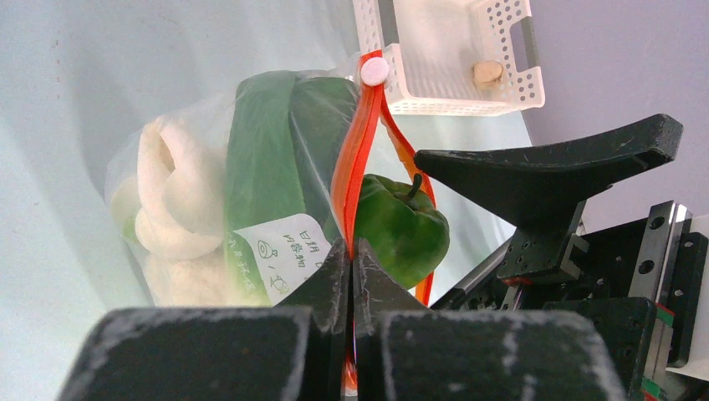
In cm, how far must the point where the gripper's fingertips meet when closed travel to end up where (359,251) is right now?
2.2

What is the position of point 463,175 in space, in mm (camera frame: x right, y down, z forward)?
(61, -15, 207)

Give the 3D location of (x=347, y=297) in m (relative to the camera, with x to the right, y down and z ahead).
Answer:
(-0.003, 0.025, 0.092)

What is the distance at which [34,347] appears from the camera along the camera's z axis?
0.897 feet

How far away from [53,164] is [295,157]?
0.251m

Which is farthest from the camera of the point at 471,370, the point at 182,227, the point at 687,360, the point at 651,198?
the point at 651,198

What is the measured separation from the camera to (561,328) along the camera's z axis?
34 millimetres

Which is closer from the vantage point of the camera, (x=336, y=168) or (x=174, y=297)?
(x=336, y=168)

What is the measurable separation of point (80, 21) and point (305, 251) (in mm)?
311

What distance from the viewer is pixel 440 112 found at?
50.5 cm

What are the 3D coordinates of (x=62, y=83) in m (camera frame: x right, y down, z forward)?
(-0.246, -0.098, 0.297)

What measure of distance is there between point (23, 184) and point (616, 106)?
2.613ft

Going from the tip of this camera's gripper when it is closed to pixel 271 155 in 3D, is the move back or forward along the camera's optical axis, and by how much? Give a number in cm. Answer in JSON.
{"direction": "forward", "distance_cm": 2.2}

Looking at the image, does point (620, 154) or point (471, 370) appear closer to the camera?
point (471, 370)

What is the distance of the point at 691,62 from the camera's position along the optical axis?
1.716 ft

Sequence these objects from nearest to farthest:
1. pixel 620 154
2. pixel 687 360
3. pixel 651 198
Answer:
pixel 687 360, pixel 620 154, pixel 651 198

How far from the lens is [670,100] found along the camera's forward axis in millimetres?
558

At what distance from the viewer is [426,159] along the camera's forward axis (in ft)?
0.697

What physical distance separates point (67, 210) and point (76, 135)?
0.207ft

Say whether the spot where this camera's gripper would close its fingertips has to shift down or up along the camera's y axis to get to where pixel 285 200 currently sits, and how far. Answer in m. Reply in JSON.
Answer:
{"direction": "up", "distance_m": 0.019}

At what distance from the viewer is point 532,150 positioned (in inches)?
7.34

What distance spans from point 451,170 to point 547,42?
1.951 ft

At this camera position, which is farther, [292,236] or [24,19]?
[24,19]

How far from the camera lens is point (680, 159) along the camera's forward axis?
1.898 feet

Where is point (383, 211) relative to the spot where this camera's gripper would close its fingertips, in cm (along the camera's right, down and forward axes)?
(1.7, -1.3, 5.7)

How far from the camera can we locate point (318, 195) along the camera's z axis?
0.165 m

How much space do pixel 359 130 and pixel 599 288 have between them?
12.6 centimetres
